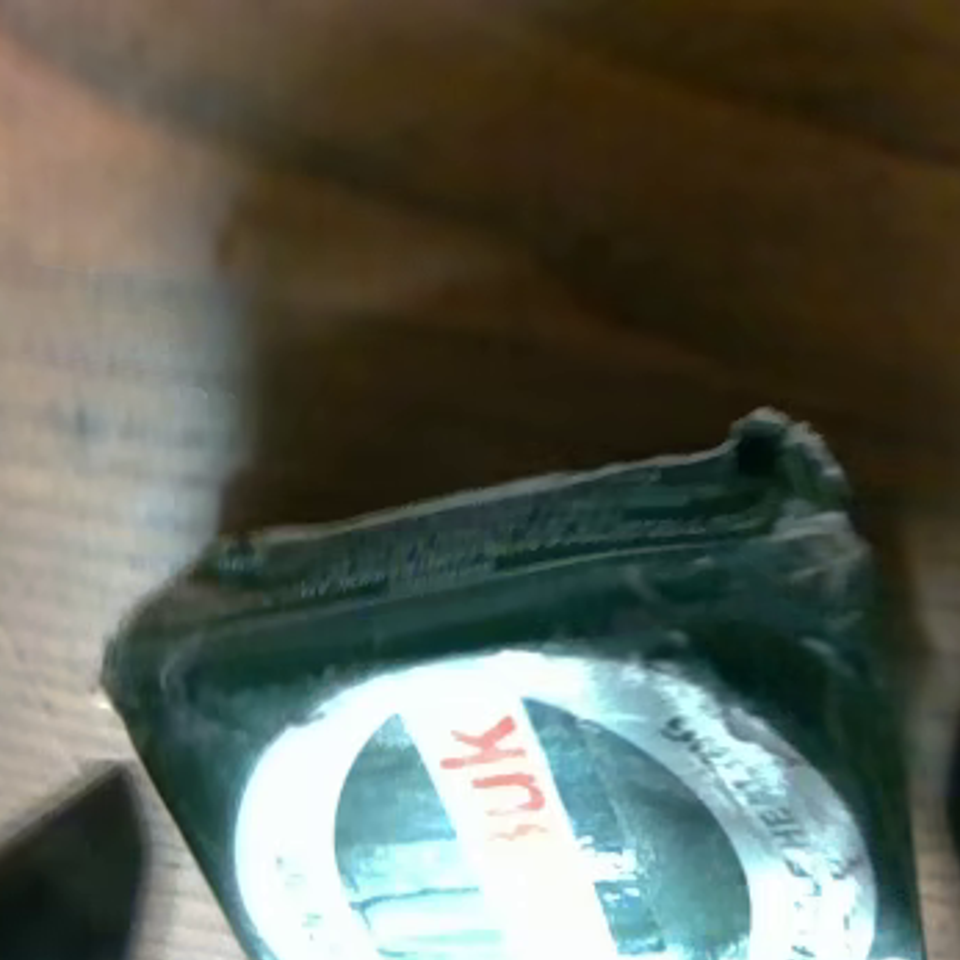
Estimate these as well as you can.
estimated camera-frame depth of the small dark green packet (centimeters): 7
